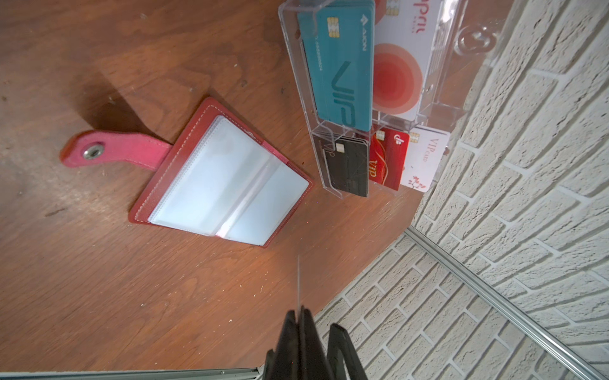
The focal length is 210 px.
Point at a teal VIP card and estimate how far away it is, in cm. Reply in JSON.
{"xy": [339, 44], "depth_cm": 14.4}
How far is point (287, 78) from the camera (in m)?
0.172
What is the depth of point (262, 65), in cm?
15.5
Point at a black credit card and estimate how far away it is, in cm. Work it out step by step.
Location: (347, 160)
Opposite edges: (327, 166), (368, 167)
Span in pixels = √((368 - 327)² + (167 - 166)²) = 41 px
True span ≈ 4.8 cm
Depth = focal length · true span / span in pixels = 210 · 4.8 / 41 = 24.6 cm
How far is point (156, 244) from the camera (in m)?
0.187
